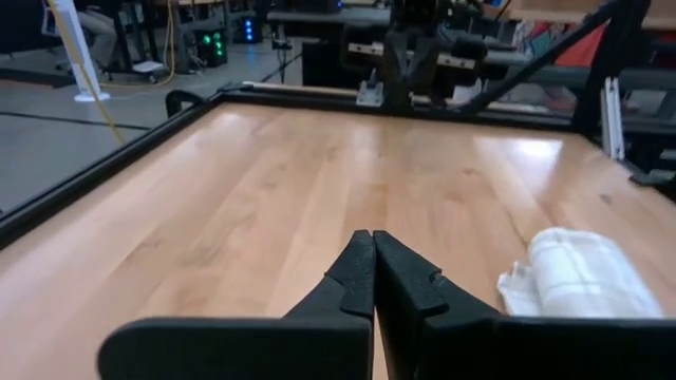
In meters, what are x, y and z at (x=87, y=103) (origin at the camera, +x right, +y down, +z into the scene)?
(-2.264, -0.802, 3.018)

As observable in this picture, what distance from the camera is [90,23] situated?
3.184 meters

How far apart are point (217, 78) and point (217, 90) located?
10.034ft

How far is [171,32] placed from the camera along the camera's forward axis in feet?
11.811

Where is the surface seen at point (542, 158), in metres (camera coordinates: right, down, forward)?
(0.321, -0.056, 0.542)

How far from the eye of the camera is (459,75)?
471 mm

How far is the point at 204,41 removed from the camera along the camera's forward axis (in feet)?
12.366

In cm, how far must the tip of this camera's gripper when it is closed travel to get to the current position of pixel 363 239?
1.3

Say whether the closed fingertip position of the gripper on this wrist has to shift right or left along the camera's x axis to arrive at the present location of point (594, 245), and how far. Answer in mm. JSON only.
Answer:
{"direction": "right", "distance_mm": 185}

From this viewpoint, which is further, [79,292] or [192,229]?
[192,229]

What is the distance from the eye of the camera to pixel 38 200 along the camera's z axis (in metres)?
0.347

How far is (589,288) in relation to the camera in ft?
0.724

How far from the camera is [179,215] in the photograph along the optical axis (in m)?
0.360

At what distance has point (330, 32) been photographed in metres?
1.094

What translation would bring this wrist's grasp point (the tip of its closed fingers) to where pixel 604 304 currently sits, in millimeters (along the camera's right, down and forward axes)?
(152, 49, 98)

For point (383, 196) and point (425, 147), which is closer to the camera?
point (383, 196)

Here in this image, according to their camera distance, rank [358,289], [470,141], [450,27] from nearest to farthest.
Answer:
[358,289]
[450,27]
[470,141]

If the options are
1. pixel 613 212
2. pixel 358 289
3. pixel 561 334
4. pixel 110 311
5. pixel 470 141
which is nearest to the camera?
pixel 561 334

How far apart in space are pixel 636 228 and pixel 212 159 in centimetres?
53.2

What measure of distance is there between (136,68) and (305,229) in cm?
408.7

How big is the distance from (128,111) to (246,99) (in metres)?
2.729

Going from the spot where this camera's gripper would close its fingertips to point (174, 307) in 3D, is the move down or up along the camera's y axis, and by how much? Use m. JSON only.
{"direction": "down", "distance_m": 0.067}

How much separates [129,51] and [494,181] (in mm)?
4181

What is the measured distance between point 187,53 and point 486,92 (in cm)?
390.3

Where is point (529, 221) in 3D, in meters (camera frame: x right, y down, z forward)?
(0.215, 0.031, 0.387)

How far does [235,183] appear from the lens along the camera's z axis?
42.6cm

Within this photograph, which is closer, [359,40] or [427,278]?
[427,278]
